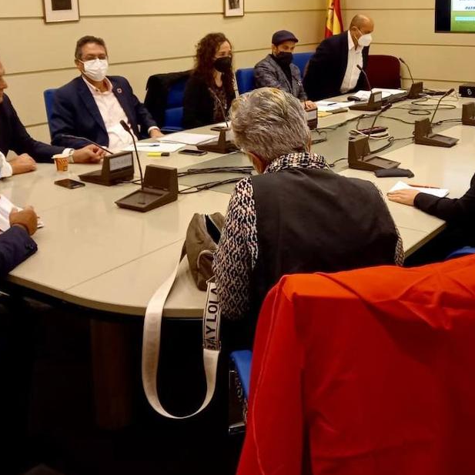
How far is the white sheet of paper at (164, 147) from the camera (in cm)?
333.8
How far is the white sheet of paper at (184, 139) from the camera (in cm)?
352.7
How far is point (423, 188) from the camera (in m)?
2.46
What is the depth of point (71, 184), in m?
2.64
